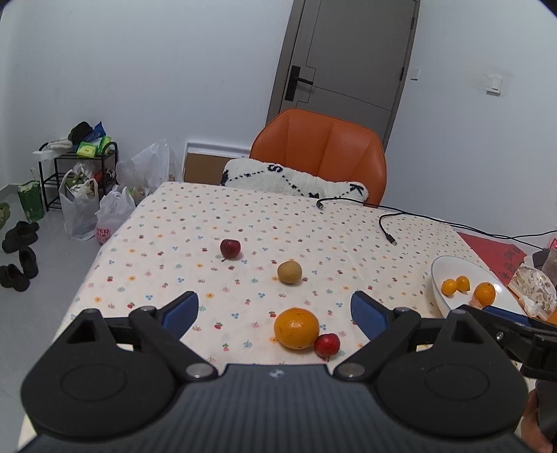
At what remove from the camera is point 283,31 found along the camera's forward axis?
123.8cm

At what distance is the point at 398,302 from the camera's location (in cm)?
29.7

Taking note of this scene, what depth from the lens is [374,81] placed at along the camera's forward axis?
1.44 metres

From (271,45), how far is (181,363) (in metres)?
1.70

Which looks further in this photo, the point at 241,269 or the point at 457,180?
the point at 457,180

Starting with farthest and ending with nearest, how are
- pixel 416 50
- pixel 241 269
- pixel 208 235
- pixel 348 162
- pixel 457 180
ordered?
pixel 416 50 → pixel 457 180 → pixel 348 162 → pixel 208 235 → pixel 241 269

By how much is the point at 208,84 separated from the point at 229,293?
5.004ft

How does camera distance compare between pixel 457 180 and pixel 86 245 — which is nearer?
pixel 457 180

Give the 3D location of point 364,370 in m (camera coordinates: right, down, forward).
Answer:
(0.024, 0.037, 0.060)

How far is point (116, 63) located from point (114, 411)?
1888 millimetres

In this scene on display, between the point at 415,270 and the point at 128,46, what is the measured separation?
6.125 feet

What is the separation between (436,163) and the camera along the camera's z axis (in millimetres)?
1190

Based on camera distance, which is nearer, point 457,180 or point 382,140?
point 457,180

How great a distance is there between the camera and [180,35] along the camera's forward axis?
45.80 inches

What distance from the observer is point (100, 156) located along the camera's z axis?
50.79 inches

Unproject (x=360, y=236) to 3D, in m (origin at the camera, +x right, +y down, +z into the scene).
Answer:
(0.145, 0.005, 0.433)

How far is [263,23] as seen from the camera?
1195 millimetres

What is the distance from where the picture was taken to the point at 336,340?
0.685 feet

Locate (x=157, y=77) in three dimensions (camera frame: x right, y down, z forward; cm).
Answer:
(-74.5, -97.3, 128.3)

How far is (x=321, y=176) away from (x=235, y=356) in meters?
0.79

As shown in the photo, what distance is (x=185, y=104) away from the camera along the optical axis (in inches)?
55.65

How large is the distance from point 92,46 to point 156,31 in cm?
48.7

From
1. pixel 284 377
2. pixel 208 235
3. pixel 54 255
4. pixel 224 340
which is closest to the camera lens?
pixel 284 377
